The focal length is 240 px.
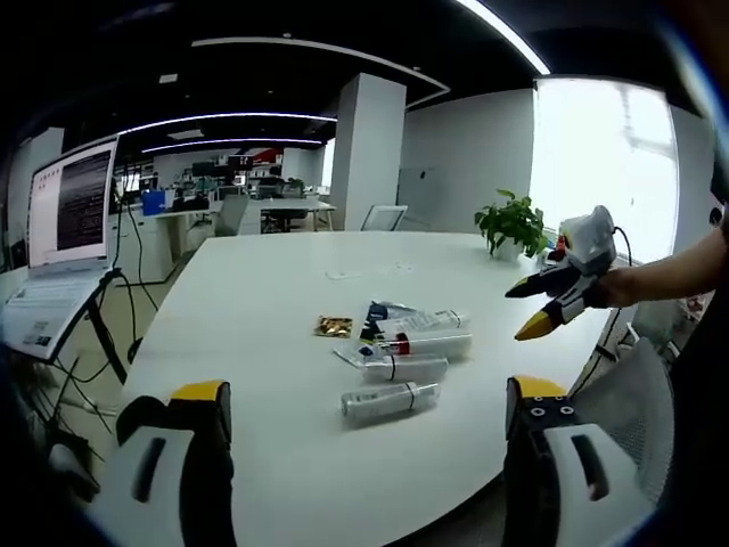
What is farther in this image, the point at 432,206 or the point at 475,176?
the point at 432,206

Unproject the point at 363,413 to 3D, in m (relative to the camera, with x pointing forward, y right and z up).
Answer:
(0.242, -0.007, -0.161)

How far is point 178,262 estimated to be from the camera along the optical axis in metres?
2.33

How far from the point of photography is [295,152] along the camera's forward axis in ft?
17.83

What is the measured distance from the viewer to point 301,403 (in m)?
0.26

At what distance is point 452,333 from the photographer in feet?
1.23

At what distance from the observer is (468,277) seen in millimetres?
757

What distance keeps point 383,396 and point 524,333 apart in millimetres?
193

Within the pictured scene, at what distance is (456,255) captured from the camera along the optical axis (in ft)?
3.35

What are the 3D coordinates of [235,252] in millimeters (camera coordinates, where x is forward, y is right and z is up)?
(797, -503, 75)

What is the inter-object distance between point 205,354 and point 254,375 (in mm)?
101

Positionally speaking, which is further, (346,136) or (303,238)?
(346,136)

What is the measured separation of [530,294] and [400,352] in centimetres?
21.7

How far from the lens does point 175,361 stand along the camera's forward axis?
26.8 cm

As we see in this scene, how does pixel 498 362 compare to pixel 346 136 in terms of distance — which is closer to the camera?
pixel 498 362

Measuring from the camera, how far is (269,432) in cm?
21.2

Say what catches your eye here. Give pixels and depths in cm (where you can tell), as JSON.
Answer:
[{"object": "clear bottle", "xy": [387, 400]}, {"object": "stand", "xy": [103, 332]}, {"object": "white table", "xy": [262, 295], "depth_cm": 51.7}, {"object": "slim tube", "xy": [394, 367], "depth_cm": 30.9}, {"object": "potted plant", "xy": [513, 222], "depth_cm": 94.3}, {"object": "gold packet", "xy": [334, 327], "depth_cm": 43.1}]

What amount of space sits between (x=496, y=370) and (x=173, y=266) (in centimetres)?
317.0
